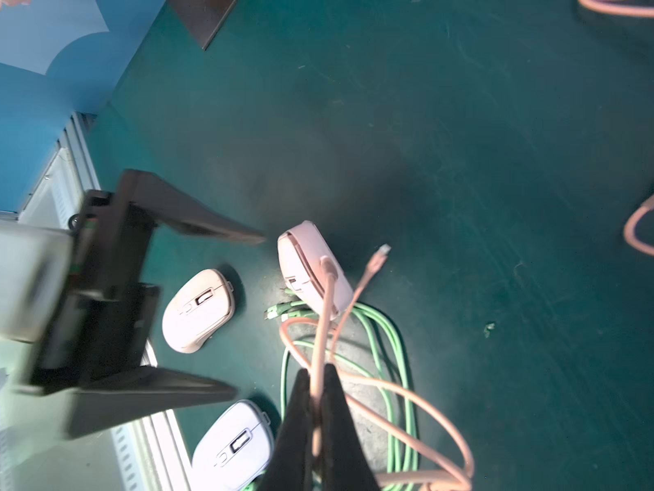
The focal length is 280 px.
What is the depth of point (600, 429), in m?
0.170
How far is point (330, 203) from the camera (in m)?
0.267
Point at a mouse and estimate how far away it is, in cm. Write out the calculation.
Pixel: (200, 307)
Edges: (166, 341), (227, 281)
Size in the image = sqrt((227 - 166)^2 + (341 - 281)^2) = 86 px
Real size: about 9.7 cm
Depth = focal length * real size / size in the image = 280 * 9.7 / 86 = 31.6 cm
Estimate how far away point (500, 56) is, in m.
0.213
